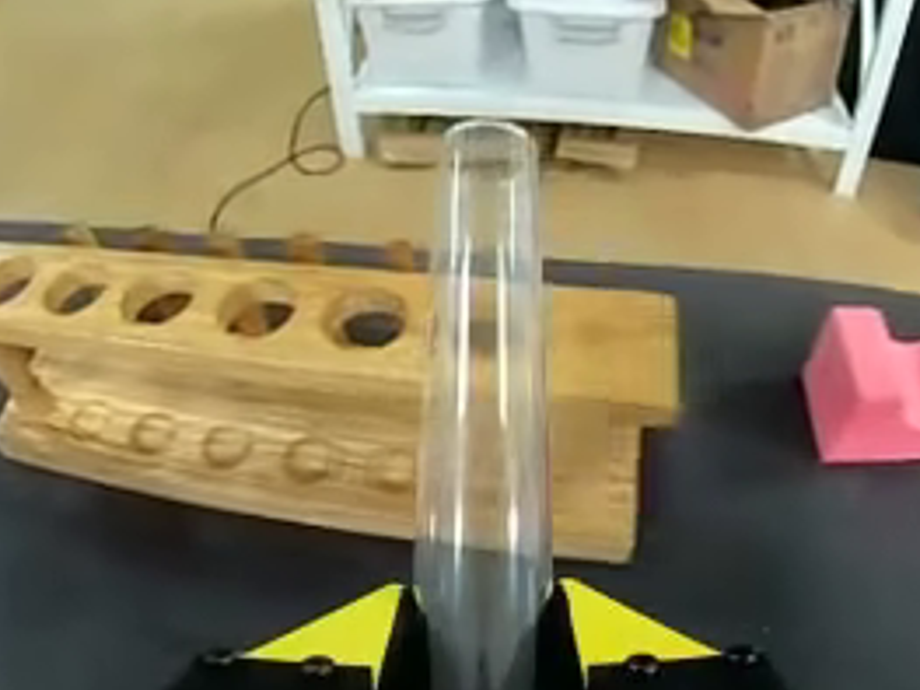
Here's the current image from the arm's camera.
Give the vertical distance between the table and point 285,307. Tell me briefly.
Relative to the table, the height of point 285,307 is 8.1 centimetres.

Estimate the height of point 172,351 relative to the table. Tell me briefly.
Point 172,351 is 8.3 centimetres above the table.

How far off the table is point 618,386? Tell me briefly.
Point 618,386 is 8.6 centimetres above the table.

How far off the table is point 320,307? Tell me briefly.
Relative to the table, the height of point 320,307 is 8.5 centimetres.

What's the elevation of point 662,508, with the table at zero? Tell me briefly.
Measured up from the table, point 662,508 is at 0.0 centimetres.

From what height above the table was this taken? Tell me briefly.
The lens's height over the table is 21.7 centimetres.

